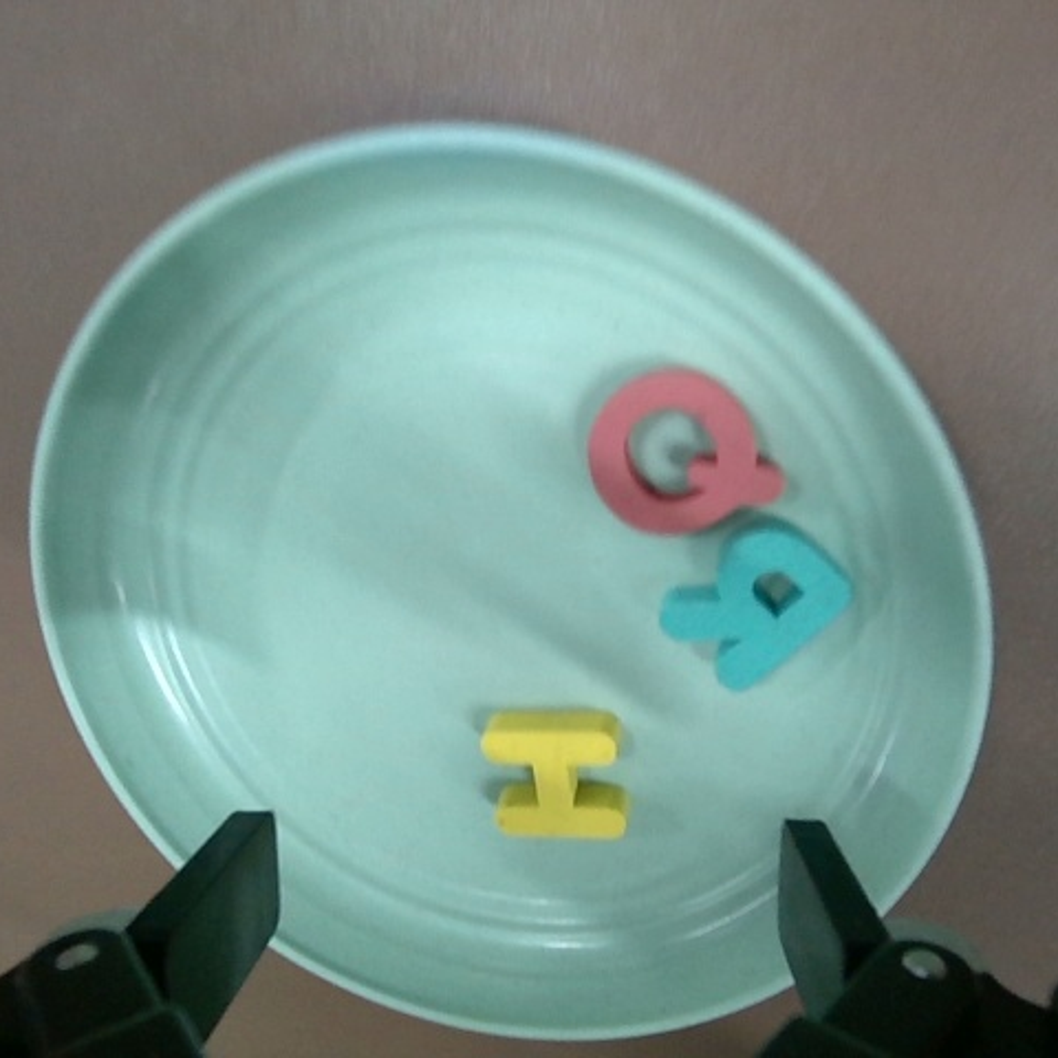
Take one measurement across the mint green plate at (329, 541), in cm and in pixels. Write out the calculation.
Physical span: about 19.2 cm
Edges: (131, 262), (896, 897)
Apparent span = sqrt((896 - 131)^2 + (897 - 262)^2) = 994 px
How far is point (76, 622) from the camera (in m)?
0.192
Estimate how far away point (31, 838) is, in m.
0.253
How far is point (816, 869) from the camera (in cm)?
13.0
